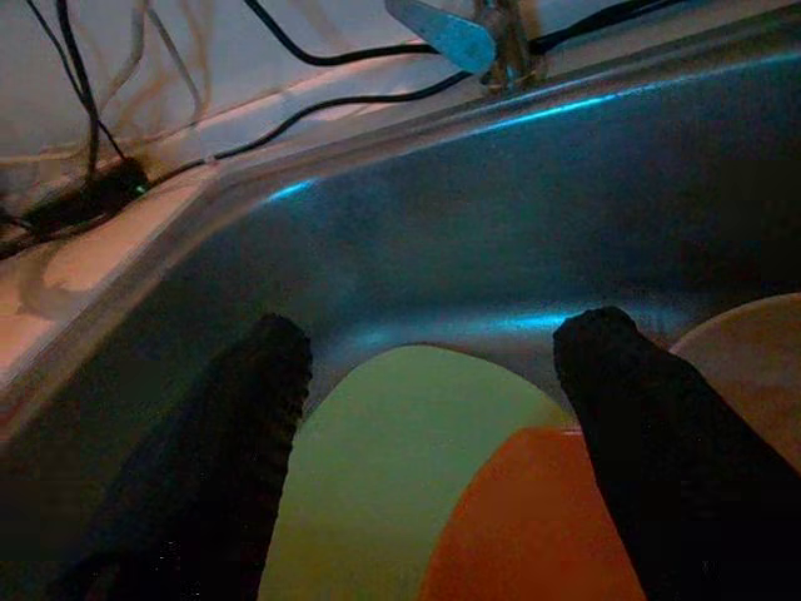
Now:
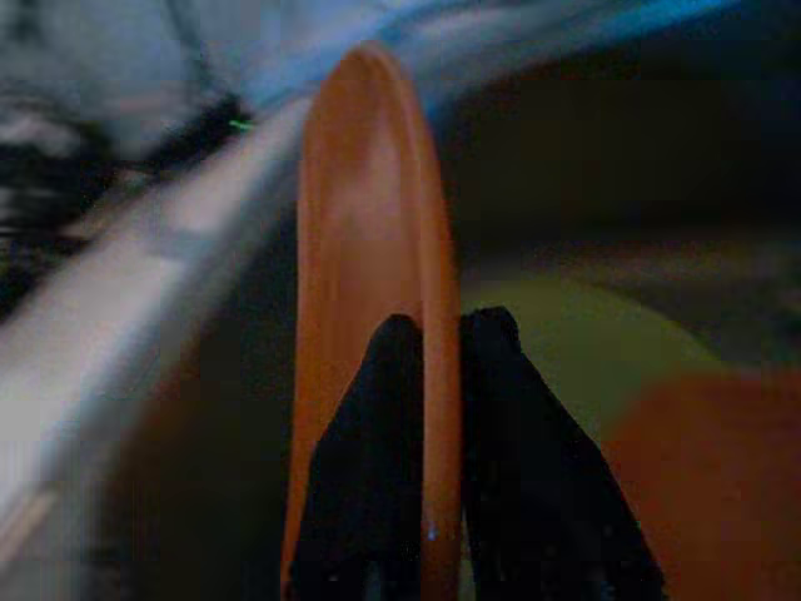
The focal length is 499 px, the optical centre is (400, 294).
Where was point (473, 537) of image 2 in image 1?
on the gripper
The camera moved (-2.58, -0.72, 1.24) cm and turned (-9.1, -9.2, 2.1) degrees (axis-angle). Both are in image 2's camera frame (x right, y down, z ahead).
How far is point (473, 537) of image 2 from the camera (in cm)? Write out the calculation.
Same point in image 1: it moves with the camera, so can't triangulate
Depth by eye ≈ 6.3 cm
